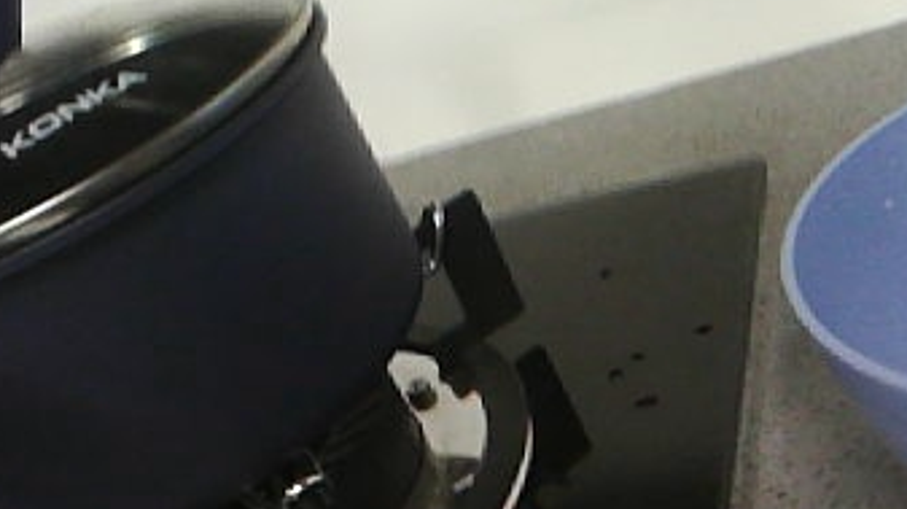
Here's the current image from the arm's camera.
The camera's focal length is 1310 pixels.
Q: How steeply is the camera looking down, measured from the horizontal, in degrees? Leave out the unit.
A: 26
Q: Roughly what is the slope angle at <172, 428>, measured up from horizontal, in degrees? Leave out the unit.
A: 89
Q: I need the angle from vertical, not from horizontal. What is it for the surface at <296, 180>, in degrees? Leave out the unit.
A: 1
